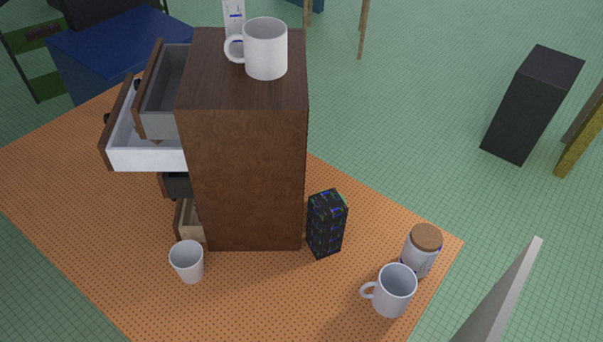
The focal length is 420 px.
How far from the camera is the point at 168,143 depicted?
3.059ft

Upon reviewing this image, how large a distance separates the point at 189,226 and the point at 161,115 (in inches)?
14.48

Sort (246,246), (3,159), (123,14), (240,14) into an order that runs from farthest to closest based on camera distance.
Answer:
(123,14) > (3,159) > (246,246) > (240,14)

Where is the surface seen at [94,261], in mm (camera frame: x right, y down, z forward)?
(-524, 230, 1056)

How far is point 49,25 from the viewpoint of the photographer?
2.328 meters

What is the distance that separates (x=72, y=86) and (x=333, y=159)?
4.406 feet

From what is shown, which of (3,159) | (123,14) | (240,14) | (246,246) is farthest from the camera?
(123,14)

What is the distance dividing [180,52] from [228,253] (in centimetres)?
51.0

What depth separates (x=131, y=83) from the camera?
97.1 centimetres

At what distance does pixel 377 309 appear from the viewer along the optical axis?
98.4 cm

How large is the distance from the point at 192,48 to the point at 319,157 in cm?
140.3

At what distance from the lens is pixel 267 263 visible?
106.8 cm

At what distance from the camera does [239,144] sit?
79.9 centimetres

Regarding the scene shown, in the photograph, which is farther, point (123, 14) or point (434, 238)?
point (123, 14)

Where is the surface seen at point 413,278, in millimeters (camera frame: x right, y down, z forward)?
(255, 245, 948)

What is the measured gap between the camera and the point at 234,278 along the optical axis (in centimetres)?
103.8

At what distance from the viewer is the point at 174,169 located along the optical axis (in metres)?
0.877

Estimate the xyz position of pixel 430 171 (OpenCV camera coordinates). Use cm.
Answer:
(67.3, 0.2, 217.2)

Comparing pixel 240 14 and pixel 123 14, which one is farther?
pixel 123 14

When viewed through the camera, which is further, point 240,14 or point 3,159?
point 3,159

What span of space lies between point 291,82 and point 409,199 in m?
1.398

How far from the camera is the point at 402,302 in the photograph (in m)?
0.921

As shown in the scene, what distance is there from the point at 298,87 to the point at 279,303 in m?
0.522
